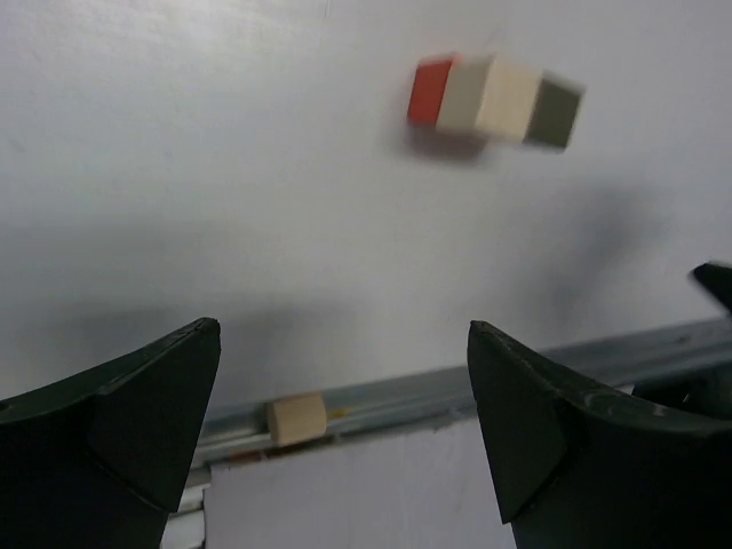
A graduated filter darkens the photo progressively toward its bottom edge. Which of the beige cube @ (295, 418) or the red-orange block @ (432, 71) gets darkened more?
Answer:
The beige cube
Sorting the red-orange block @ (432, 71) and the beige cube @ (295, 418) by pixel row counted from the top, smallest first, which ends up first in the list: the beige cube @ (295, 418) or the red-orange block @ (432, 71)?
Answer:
The red-orange block
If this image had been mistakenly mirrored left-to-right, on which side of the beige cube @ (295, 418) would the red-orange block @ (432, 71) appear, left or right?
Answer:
Left
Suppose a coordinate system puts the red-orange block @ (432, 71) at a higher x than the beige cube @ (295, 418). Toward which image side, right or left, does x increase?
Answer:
Right
